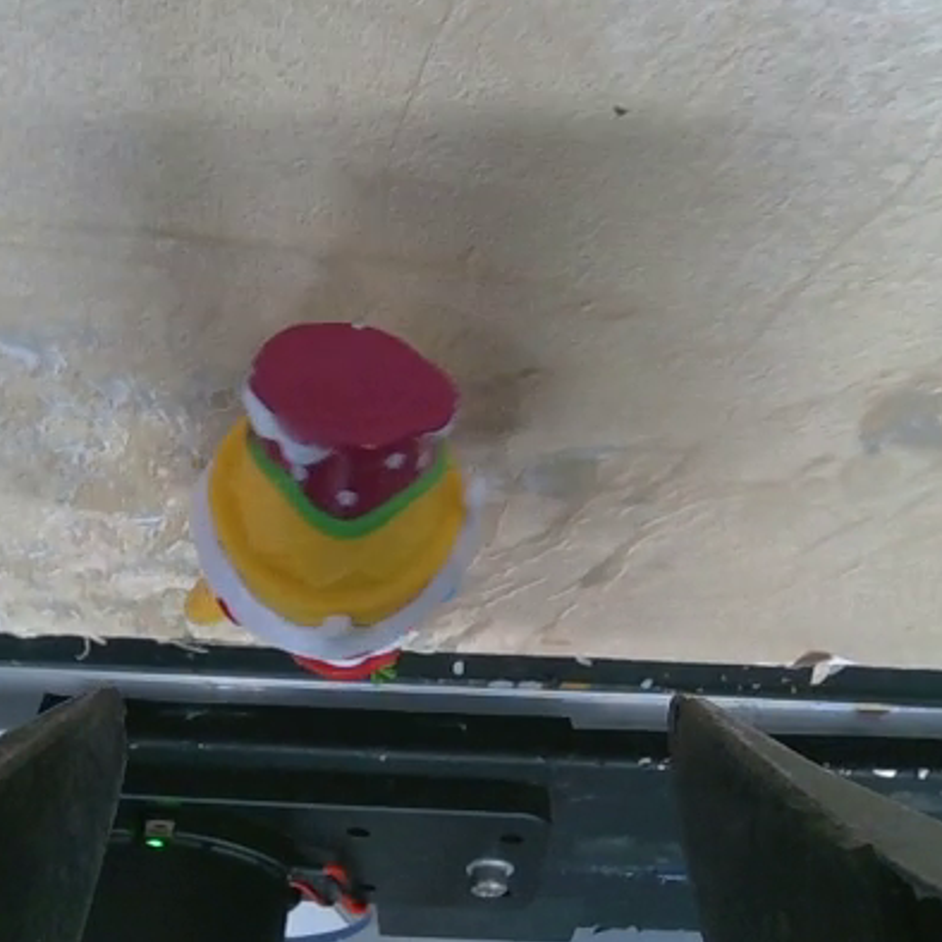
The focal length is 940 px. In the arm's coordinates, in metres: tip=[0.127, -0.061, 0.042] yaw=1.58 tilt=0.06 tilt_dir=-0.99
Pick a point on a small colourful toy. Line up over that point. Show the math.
Small colourful toy: at (335, 503)
Spot straight below the gripper: (407, 538)
Error right in the picture ≈ -0.007 m
Error up in the picture ≈ 0.041 m
Picture right, in the arm's axes = (cos(yaw), sin(yaw)) = (cos(1.58), sin(1.58)) = (-0.009, 1.000)
Picture up, in the arm's axes = (-sin(yaw), cos(yaw)) = (-1.000, -0.009)
Move = error right × picture right + error up × picture up = -0.007 × (-0.009, 1.000) + 0.041 × (-1.000, -0.009) = (-0.041, -0.007) m
New position = tip + move = (0.127, -0.061) + (-0.041, -0.007) = (0.086, -0.068) m
Length of the move = √((-0.041)² + (-0.007)²) = 0.042 m
Lined up to begin with (within 0.02 m)? 0.042 ≥ 0.02, so no
